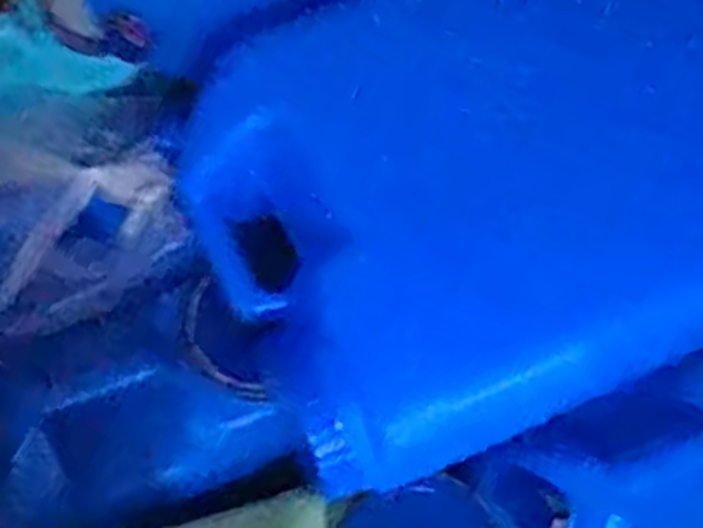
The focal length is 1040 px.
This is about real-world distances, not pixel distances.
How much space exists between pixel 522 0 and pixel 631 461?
34.7 cm

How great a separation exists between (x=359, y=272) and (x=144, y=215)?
0.191 m

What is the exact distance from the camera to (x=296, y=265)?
77.6cm

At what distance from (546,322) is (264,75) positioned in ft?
0.903

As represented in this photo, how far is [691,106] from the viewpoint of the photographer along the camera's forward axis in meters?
0.753

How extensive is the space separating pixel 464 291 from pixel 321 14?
0.233 meters

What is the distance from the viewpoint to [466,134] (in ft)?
2.542

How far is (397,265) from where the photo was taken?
783 millimetres

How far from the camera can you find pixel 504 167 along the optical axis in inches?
30.49

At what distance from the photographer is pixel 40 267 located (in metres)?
0.853

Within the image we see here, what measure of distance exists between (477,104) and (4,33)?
0.434m

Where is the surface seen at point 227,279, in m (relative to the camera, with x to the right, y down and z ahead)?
(-0.093, 0.012, 0.773)

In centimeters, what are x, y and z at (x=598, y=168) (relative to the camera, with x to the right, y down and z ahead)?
(17.6, -6.9, 76.7)

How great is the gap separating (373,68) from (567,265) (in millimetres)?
202

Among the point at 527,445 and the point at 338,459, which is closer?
the point at 338,459

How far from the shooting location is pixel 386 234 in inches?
30.70

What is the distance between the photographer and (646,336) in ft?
2.475

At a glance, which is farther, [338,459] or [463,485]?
[463,485]

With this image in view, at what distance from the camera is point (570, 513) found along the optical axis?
2.514 ft

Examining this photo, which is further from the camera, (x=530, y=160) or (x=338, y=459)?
(x=530, y=160)

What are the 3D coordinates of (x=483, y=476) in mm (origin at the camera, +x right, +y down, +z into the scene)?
(96, 156, 772)
